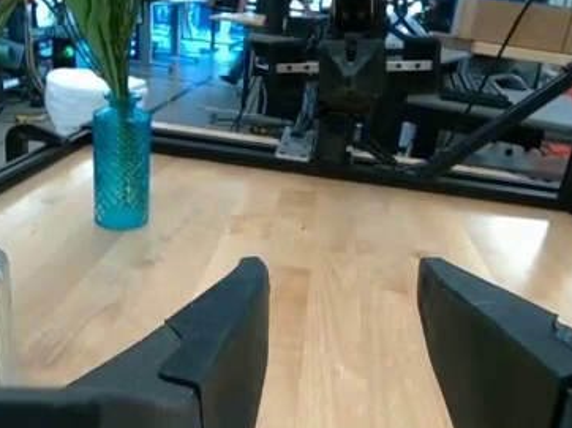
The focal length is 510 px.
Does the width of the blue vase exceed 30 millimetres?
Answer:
Yes.
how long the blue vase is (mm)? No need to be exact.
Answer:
126
